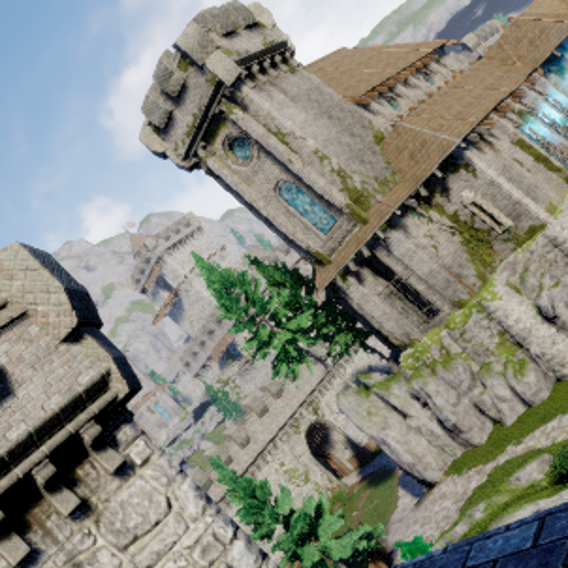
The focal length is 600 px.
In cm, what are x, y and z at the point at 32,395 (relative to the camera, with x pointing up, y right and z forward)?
(-175, -391, 871)

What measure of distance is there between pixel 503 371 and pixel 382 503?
19.7 m

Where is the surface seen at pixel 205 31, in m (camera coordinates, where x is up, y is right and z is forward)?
(13.39, -4.42, 33.07)

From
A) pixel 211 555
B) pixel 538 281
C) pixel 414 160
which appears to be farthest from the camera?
pixel 414 160

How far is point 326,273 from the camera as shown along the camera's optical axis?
35184 mm

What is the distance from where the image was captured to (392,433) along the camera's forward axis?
113ft

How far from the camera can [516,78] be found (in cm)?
4091

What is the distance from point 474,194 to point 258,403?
31.1 meters

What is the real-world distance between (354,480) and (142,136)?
126 feet

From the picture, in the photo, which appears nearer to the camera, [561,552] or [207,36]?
[561,552]

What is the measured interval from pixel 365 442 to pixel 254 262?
27.1 m

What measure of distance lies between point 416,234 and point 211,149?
40.4 ft

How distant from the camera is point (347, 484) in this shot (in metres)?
59.3

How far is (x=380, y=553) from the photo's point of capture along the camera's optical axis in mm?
32973

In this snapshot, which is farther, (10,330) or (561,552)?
(10,330)

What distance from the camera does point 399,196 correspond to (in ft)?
107

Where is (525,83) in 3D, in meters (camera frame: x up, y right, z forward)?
(11.57, 13.65, 40.08)

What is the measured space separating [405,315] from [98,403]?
26549mm

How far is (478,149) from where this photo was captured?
109ft

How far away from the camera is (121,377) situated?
31.6ft

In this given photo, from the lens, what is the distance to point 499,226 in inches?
1291

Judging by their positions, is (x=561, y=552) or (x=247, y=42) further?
(x=247, y=42)

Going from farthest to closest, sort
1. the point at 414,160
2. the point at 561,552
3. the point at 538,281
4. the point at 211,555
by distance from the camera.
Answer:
the point at 414,160 > the point at 538,281 > the point at 211,555 > the point at 561,552
